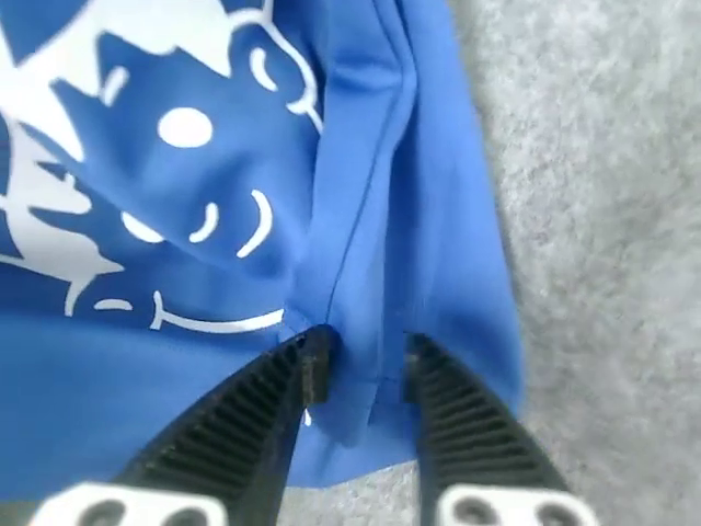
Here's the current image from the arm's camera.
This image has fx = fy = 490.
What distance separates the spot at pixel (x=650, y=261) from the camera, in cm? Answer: 14.1
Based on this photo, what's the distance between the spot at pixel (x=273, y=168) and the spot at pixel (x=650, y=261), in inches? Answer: 4.3
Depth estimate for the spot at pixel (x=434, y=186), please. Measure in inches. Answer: 5.0
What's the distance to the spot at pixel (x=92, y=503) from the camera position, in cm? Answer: 7.1
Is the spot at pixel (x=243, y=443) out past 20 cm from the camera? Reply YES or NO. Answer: NO
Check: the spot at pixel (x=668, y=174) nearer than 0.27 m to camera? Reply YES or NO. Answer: YES
